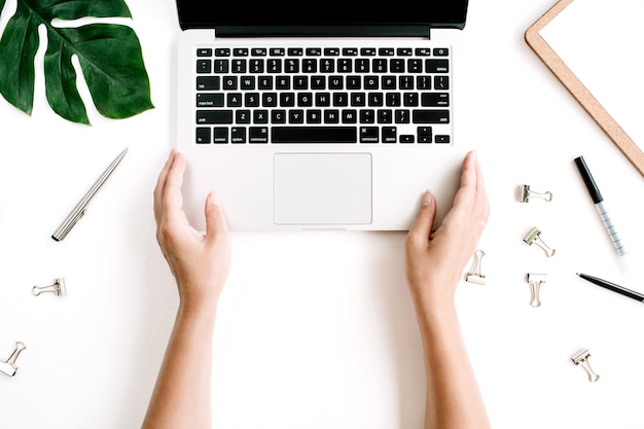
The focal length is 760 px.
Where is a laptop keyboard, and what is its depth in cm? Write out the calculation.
Position in the image: (322, 95)
Opposite edges: (197, 95), (450, 95)
Size in pixels = 450 - 197 = 253 px
Actual size ≈ 27.3 cm
Depth = focal length * actual size / size in pixels = 760 * 27.3 / 253 = 82.0 cm
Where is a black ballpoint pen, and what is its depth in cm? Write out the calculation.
Position in the image: (613, 287)
Opposite edges: (577, 274), (643, 298)
Size in pixels = sqrt((643 - 577)^2 + (298 - 274)^2) = 70 px
Actual size ≈ 7.7 cm
Depth = focal length * actual size / size in pixels = 760 * 7.7 / 70 = 83.6 cm
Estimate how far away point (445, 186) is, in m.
0.828
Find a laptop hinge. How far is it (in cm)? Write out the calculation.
Position in the image: (324, 32)
Opposite edges: (215, 32), (429, 32)
Size in pixels = 429 - 215 = 214 px
Actual size ≈ 23.3 cm
Depth = focal length * actual size / size in pixels = 760 * 23.3 / 214 = 82.7 cm
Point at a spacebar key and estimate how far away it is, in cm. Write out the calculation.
Position in the image: (314, 135)
Opposite edges: (271, 134), (357, 135)
Size in pixels = sqrt((357 - 271)^2 + (135 - 134)^2) = 86 px
Actual size ≈ 9.3 cm
Depth = focal length * actual size / size in pixels = 760 * 9.3 / 86 = 82.2 cm
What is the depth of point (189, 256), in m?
0.812
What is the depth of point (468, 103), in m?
0.825
